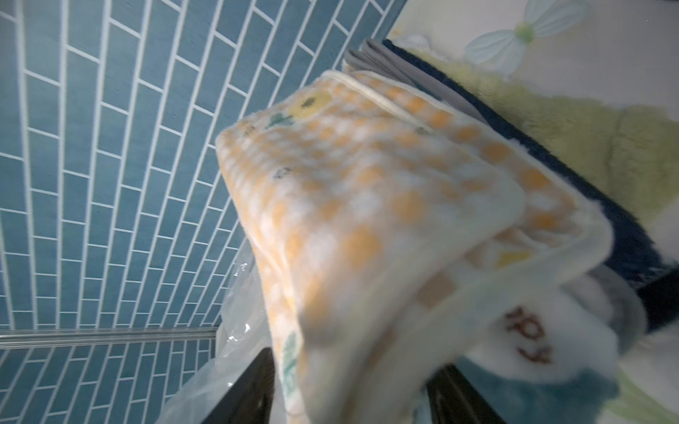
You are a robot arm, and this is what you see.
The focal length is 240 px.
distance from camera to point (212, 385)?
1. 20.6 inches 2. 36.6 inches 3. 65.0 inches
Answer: 1.
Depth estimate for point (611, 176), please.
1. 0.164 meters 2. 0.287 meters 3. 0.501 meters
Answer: 1.
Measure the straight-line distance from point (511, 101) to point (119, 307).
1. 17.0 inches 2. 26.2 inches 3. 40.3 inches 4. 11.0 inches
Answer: 3.
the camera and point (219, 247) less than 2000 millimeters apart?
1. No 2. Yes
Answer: 2.
